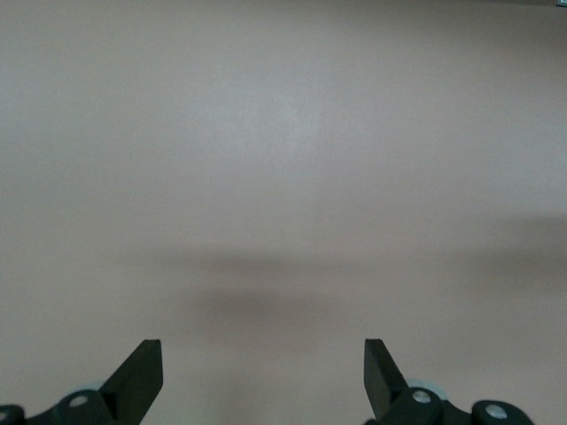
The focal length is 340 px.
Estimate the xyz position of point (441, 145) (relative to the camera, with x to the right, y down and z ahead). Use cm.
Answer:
(25.5, -11.6, 56.0)

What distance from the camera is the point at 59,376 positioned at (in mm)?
605

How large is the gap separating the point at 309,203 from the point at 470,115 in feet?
0.978

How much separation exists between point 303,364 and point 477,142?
1.583ft

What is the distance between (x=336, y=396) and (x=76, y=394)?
23.90 inches

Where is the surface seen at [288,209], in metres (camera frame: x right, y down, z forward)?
(0.003, -0.012, 0.570)

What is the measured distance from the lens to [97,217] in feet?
1.856

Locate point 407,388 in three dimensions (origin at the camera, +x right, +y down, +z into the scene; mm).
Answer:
(40, 56, 111)

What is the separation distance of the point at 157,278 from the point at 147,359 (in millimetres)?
481

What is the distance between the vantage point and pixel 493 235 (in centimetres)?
58.6

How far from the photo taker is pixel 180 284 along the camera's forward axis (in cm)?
58.7

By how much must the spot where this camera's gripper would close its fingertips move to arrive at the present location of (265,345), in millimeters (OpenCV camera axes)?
(-27, 168, 445)

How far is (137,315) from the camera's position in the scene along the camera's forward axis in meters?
0.593

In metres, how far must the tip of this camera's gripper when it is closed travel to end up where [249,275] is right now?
0.429

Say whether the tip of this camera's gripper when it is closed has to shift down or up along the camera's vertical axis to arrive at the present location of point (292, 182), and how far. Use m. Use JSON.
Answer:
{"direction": "up", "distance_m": 0.117}

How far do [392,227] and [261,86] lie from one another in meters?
0.315

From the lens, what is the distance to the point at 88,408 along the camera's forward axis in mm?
99

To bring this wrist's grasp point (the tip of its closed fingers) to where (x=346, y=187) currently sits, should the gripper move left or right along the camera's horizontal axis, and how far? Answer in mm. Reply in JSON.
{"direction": "right", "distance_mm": 110}

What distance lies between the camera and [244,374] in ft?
2.009

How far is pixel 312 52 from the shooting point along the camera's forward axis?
0.537 meters

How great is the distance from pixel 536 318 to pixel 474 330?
0.114 meters

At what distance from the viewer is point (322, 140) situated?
0.552m
